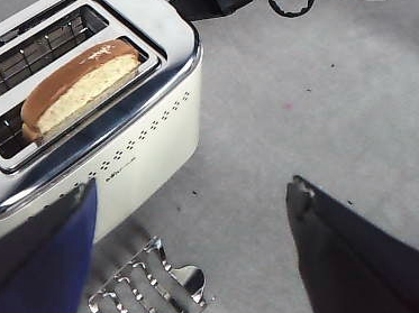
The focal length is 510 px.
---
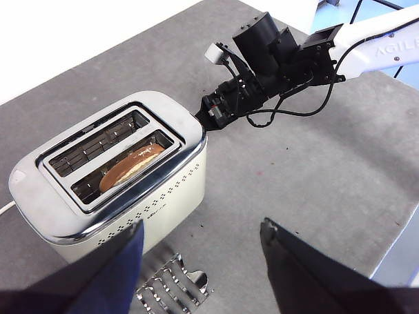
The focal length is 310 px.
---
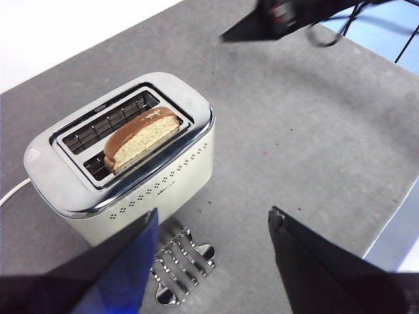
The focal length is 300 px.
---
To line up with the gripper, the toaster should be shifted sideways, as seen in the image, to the right.
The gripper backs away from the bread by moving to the right.
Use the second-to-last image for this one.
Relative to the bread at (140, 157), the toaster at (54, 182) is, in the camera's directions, 9.9 cm left, 3.2 cm down and 2.8 cm back.
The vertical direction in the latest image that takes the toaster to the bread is up.
